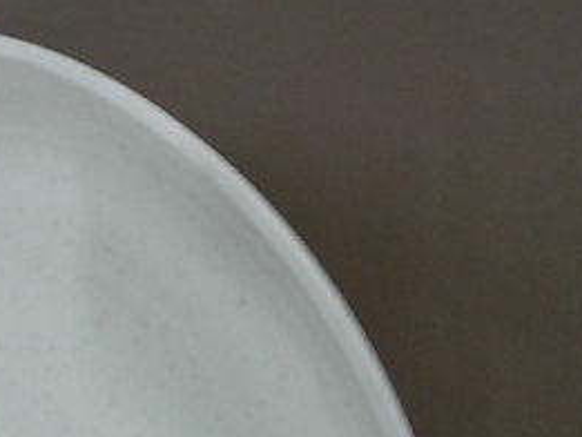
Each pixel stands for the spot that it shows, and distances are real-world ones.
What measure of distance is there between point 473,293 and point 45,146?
82 mm

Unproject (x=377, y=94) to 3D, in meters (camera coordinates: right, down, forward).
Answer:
(0.015, -0.021, 0.176)

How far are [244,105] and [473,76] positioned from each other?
43 mm

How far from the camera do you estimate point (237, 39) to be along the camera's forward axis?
0.186m

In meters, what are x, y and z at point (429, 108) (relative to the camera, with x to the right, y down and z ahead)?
(0.023, -0.019, 0.172)

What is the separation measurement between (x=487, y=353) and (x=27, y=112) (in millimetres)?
92

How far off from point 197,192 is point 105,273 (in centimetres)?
2.5

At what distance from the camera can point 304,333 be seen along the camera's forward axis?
0.573 ft

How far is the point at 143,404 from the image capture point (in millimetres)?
192

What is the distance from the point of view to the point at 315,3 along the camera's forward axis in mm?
178

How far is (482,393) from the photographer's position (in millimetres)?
176

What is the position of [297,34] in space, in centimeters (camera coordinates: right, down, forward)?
(0.1, -3.2, 18.0)

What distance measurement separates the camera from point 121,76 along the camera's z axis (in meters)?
0.198

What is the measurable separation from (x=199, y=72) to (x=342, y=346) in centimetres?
5.7

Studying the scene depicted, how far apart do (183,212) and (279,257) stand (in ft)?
0.065

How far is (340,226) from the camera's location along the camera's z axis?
0.183 meters

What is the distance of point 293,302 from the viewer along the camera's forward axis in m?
0.175

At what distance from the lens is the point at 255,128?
187mm
